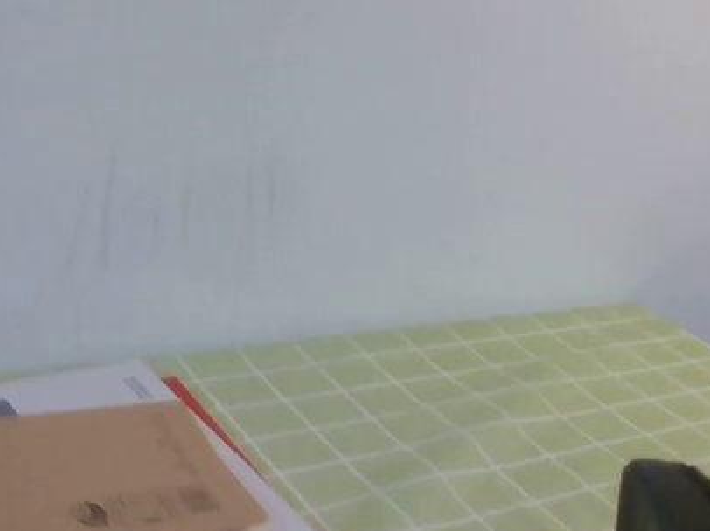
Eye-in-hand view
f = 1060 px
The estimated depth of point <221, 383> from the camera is 0.734 meters.
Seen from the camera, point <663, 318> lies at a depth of 0.976 meters.
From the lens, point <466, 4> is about 0.780 meters away.
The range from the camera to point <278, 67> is 0.727 meters.
